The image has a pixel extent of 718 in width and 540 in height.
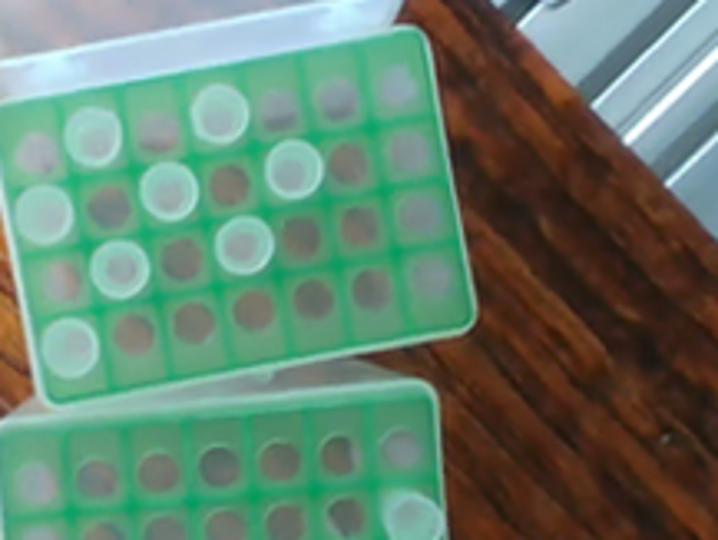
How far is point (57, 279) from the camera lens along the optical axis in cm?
39.7

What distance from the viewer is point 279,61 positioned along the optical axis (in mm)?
408

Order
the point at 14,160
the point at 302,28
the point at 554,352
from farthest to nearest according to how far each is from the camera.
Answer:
the point at 554,352, the point at 302,28, the point at 14,160

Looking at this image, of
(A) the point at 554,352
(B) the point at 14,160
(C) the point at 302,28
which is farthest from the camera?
(A) the point at 554,352

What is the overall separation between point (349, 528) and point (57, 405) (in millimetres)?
87

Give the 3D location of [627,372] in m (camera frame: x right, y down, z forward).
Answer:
(0.099, 0.038, 0.560)

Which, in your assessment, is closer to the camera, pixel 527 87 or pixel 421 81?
pixel 421 81

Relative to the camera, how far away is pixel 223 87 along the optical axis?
0.40 metres

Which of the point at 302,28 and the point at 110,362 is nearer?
the point at 110,362

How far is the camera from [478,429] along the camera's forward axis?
552 millimetres

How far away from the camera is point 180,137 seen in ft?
1.32

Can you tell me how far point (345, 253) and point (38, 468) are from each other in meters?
0.10

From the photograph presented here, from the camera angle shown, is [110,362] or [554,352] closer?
[110,362]

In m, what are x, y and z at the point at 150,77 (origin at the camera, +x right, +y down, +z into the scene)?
(-0.056, -0.052, 0.403)

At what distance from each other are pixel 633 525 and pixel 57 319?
0.26 meters

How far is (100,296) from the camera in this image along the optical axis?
0.40 metres

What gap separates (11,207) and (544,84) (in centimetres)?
23.2

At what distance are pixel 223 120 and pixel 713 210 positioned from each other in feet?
0.78

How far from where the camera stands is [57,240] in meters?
0.39

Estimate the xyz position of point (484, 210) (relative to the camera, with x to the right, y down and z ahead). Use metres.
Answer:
(0.046, -0.022, 0.554)

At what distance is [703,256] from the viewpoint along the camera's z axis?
0.56 metres

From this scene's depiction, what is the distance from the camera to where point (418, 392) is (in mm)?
414

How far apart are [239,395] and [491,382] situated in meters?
0.16
